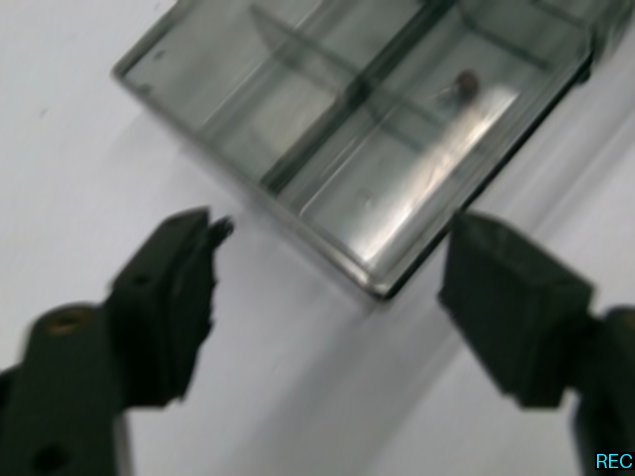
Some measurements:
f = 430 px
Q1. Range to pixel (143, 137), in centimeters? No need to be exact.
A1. 20cm

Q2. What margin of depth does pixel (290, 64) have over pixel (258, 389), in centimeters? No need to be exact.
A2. 4cm

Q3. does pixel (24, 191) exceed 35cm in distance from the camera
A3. no

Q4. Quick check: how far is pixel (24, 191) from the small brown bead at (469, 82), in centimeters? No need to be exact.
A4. 21cm

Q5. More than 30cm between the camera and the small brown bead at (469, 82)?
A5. no

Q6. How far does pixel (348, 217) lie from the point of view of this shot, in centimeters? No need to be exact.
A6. 17cm

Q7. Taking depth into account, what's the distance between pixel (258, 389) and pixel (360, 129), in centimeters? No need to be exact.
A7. 11cm

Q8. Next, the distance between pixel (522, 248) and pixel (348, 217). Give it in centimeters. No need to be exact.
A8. 9cm

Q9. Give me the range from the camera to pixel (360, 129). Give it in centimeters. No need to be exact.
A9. 18cm

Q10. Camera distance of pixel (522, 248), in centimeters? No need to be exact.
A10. 8cm

